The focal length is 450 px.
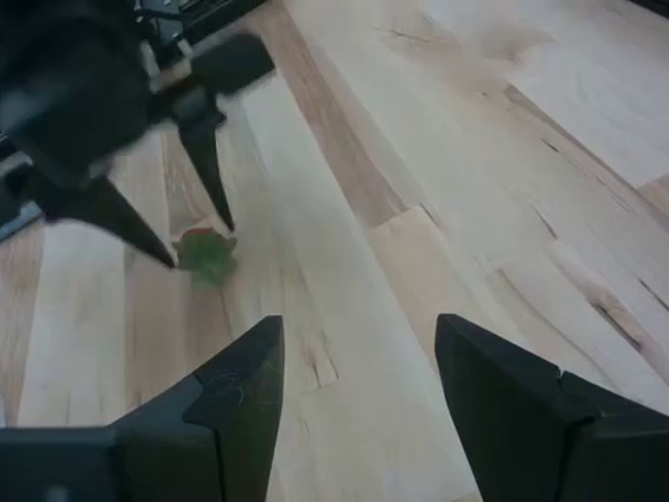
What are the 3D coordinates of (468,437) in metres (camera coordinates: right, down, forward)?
(0.026, 0.036, 0.088)

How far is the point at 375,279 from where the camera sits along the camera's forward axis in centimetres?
25.7

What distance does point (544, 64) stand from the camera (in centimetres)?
30.4

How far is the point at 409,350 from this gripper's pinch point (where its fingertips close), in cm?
12.5

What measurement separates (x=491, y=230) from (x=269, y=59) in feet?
0.496

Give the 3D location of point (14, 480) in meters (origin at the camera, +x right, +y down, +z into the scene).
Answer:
(-0.026, 0.018, 0.035)

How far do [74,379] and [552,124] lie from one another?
0.345m

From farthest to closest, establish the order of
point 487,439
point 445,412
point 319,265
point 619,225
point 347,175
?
point 347,175
point 319,265
point 619,225
point 445,412
point 487,439

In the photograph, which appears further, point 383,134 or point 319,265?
point 383,134

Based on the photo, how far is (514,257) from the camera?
0.772 ft

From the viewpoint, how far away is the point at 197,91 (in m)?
0.244

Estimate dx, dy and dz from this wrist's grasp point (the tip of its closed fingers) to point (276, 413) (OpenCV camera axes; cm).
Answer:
(-1.8, 1.4, -1.7)

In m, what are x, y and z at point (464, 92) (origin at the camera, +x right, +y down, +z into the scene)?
(0.090, -0.109, 0.316)

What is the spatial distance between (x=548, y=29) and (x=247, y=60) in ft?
0.719

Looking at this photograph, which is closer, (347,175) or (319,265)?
(319,265)

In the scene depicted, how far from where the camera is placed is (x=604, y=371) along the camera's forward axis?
0.192m

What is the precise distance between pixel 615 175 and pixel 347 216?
148mm

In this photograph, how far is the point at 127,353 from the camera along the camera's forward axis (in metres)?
0.291

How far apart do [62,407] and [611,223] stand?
0.338 meters

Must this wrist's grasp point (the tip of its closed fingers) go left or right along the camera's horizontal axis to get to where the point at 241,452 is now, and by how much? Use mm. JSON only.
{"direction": "left", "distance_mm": 20}

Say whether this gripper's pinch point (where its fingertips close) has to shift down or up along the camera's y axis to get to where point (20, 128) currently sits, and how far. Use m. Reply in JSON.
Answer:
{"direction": "up", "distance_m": 0.067}

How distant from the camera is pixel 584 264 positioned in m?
0.221

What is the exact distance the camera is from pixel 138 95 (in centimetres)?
18.5

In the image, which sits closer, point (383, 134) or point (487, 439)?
point (487, 439)

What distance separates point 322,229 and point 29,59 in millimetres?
175

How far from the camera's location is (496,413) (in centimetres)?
7.7

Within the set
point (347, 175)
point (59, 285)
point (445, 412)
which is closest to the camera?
point (445, 412)
